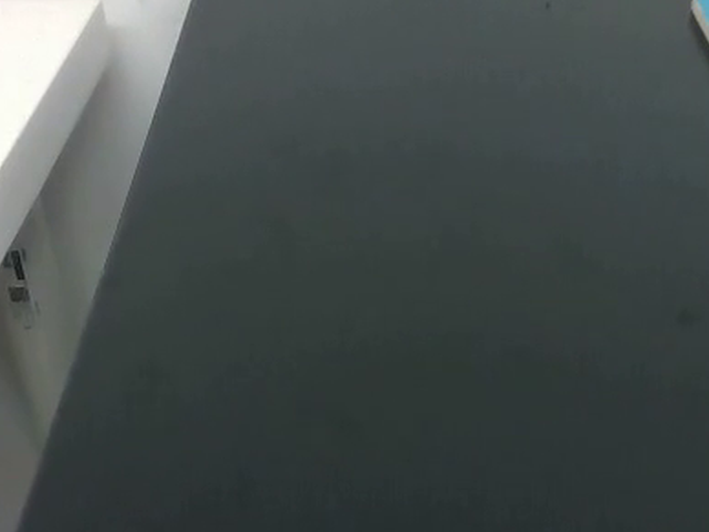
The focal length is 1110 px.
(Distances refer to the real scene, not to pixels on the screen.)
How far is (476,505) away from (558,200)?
0.160 m

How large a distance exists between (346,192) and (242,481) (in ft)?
0.514

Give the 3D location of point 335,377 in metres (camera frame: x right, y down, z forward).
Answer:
(-0.006, 0.035, 0.347)

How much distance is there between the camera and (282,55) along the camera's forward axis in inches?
21.26

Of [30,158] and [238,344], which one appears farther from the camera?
[30,158]

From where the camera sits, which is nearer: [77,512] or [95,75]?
[77,512]

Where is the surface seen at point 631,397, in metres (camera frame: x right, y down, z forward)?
(0.083, 0.040, 0.335)

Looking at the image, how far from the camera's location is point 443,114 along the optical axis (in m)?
0.486

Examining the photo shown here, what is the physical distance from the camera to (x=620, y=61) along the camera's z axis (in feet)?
1.703

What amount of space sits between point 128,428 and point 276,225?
0.116 metres

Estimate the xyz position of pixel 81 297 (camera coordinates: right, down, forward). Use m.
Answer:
(-0.186, 0.021, 0.755)

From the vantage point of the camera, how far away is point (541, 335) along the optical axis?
14.19 inches

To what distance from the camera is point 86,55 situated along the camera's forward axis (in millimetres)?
612

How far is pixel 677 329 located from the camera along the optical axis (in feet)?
1.184

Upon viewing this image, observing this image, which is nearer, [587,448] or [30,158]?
[587,448]

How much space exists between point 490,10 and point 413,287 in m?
0.237

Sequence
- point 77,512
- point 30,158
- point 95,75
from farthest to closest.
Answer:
point 95,75 > point 30,158 > point 77,512

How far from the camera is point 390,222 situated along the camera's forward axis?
41.8 cm

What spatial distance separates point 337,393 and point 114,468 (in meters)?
0.071

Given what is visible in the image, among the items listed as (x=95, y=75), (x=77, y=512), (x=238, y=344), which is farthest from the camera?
(x=95, y=75)

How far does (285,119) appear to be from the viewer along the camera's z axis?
0.487 m

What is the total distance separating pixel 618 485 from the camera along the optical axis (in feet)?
1.004

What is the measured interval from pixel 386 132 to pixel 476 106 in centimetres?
4.4
